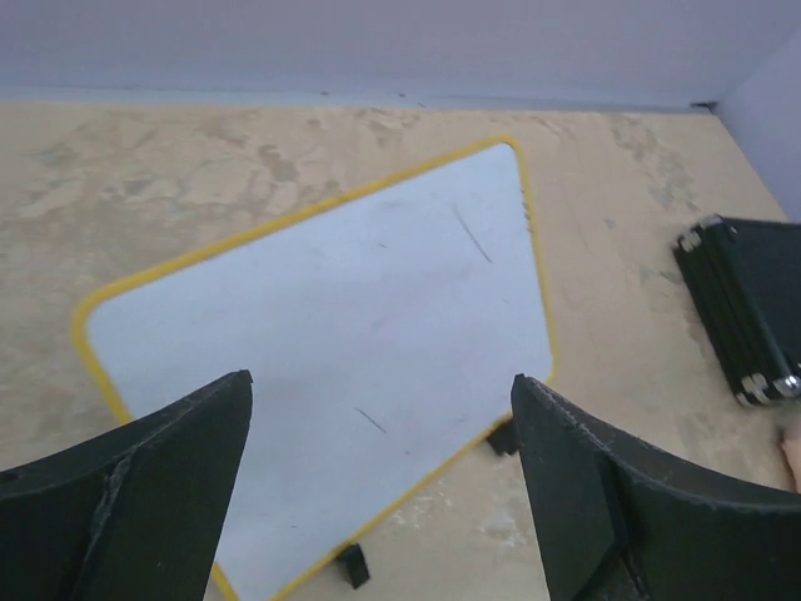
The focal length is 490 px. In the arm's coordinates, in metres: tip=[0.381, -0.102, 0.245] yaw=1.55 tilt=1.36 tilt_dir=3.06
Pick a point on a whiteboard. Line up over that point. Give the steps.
Whiteboard: at (379, 312)
Spot straight below the gripper: (316, 481)
Error right in the image: about 0.025 m
Error up in the image: about 0.093 m
Image right, in the arm's axes = (cos(yaw), sin(yaw)) = (cos(1.55), sin(1.55)) = (0.021, 1.000)
Image up, in the arm's axes = (-sin(yaw), cos(yaw)) = (-1.000, 0.021)
Move = error right * image right + error up * image up = 0.025 * (0.021, 1.000) + 0.093 * (-1.000, 0.021) = (-0.092, 0.027) m
Goal = tip + move = (0.381, -0.102) + (-0.092, 0.027) = (0.289, -0.075) m
Length of the move = sqrt((-0.092)^2 + 0.027^2) = 0.096 m
Lined up to begin with (within 0.02 m)? 0.096 >= 0.02, so no
